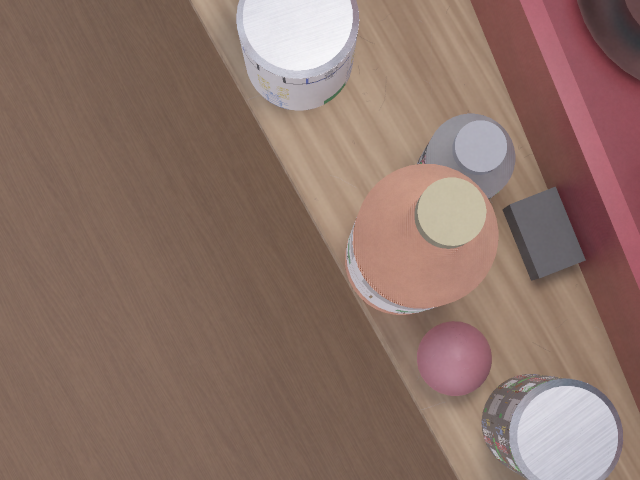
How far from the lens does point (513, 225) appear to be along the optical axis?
822mm

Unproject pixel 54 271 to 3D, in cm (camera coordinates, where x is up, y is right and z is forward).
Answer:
(-4.1, -34.2, 158.6)

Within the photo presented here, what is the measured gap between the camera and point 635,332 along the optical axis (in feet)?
2.494

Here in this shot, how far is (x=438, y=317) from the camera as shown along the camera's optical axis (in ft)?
2.733

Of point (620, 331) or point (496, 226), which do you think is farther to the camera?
point (620, 331)

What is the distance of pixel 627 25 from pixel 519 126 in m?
0.100

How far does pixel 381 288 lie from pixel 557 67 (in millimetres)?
185

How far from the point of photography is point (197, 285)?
1.586 m

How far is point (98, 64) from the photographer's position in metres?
1.610

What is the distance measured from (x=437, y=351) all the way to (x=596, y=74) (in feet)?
0.739

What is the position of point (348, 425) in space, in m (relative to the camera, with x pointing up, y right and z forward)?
(-0.237, 0.036, 1.573)

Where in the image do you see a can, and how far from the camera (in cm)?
(552, 428), 70.6 cm

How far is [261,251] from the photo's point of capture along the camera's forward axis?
5.219 feet

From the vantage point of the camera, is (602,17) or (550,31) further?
(602,17)

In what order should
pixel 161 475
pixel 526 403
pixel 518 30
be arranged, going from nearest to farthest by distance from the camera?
1. pixel 526 403
2. pixel 518 30
3. pixel 161 475

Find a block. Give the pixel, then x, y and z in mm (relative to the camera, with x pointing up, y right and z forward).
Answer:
(543, 234), at (4, 147, 807)

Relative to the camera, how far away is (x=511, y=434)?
2.325 feet

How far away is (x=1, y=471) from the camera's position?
156.4 centimetres

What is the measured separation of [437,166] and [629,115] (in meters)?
0.248
